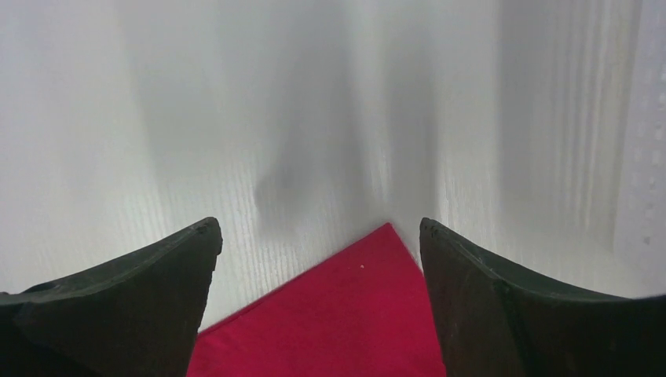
Operator: From the camera, how far is the red cloth near (x=343, y=323)? Tell me briefly.
Robot: It's roughly 7.6 inches from the lens.
Operator: Side offset from my fingertips to the red cloth near (x=343, y=323)? Tell me briefly.
Robot: That's 0.6 inches right.
